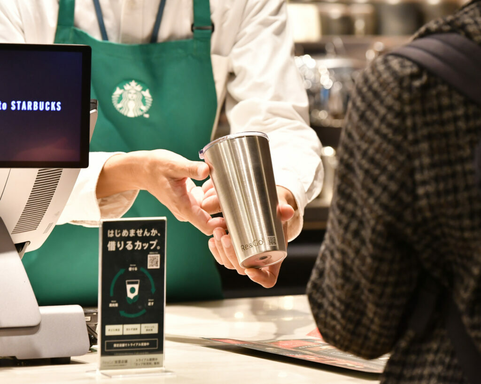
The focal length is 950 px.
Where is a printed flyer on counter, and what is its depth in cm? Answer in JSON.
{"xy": [314, 352], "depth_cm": 132.6}
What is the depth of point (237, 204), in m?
1.246
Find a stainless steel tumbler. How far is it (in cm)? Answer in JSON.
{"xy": [247, 196], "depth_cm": 124.3}
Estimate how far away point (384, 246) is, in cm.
93.1
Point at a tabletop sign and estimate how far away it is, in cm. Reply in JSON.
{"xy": [131, 294], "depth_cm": 118.7}
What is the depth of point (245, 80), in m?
1.846
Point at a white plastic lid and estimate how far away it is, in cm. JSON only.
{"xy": [228, 138], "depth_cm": 123.3}
